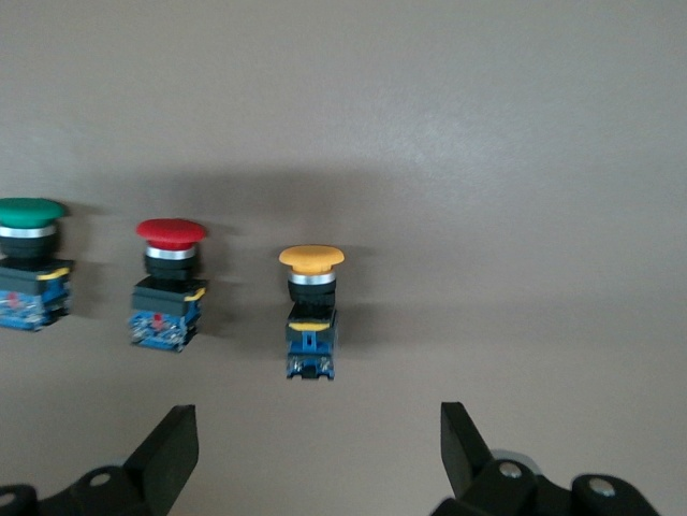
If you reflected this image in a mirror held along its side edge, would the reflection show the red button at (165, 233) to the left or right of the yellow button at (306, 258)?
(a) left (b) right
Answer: (b)
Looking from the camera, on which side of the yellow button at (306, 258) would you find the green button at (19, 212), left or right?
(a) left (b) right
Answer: (a)
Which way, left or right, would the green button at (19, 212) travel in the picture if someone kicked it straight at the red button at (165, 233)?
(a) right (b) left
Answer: (a)
